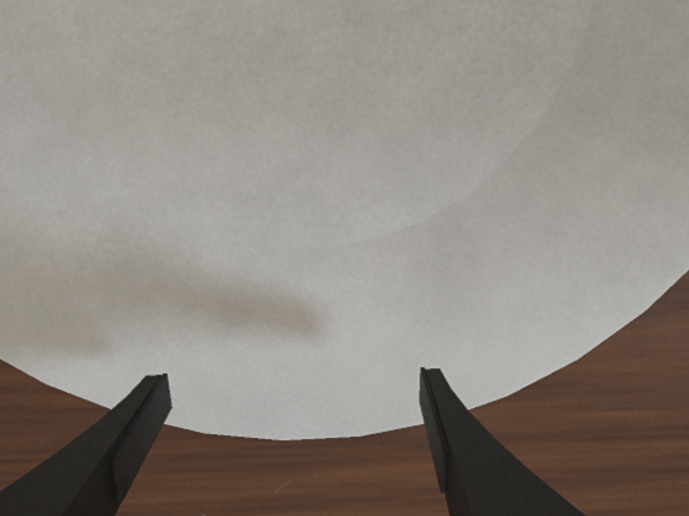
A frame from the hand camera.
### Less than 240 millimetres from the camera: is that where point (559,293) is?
Yes

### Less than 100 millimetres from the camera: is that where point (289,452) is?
No

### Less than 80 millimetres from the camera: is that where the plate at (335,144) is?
No

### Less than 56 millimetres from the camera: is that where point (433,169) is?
No

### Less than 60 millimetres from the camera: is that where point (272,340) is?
No

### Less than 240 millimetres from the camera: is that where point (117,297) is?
Yes

